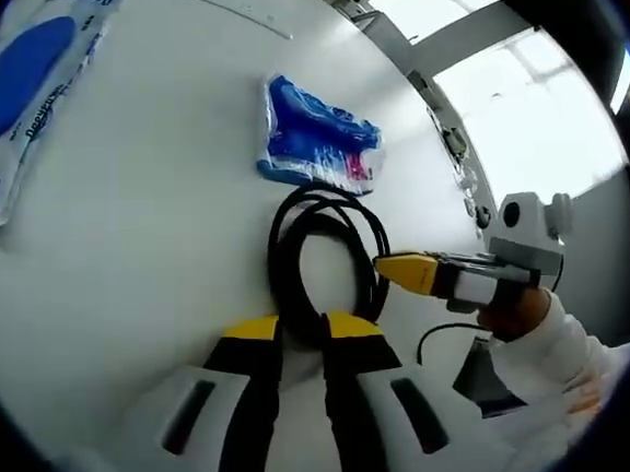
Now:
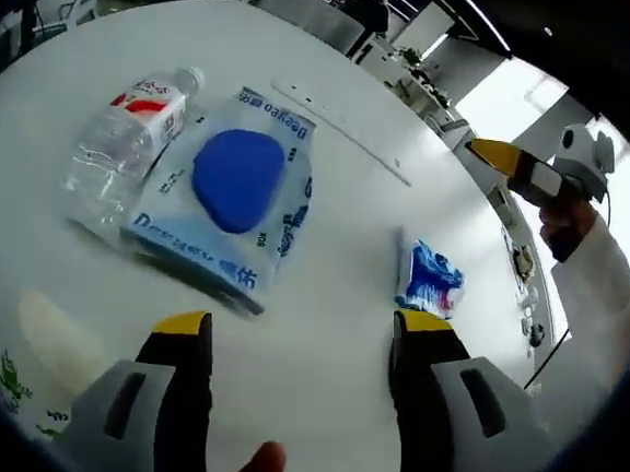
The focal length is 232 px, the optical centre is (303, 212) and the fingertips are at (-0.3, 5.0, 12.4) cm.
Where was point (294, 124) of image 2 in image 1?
out of view
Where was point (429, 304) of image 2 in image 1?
[326, 170]
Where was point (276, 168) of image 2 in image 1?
[59, 44]
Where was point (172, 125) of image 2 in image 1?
out of view
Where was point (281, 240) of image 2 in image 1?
[35, 120]
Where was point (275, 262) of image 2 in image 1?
[19, 153]
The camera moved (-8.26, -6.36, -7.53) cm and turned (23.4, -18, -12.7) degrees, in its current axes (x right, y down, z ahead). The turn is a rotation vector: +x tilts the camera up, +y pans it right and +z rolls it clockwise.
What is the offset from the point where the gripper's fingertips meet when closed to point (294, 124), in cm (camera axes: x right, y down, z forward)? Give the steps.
In image 1: out of view, so can't triangulate
Depth by eye ~ 24.9 cm
Right of the camera ~ -1.0 cm
Down from the camera ~ -10.1 cm
From the fingertips = (right, down, depth) - fingertips = (-1.0, -10.1, 24.9) - (-0.3, 5.0, 12.4) = (-0.7, -15.1, 12.5) cm
Between the fingers? no
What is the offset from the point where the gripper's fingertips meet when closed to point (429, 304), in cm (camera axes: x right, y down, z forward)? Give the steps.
In image 1: (326, 170)
Lens distortion: too large to triangulate
Depth by eye ~ 24.1 cm
Right of the camera ~ 15.7 cm
Down from the camera ~ 11.4 cm
From the fingertips = (right, down, depth) - fingertips = (15.7, 11.4, 24.1) - (-0.3, 5.0, 12.4) = (16.0, 6.4, 11.7) cm
Between the fingers? no
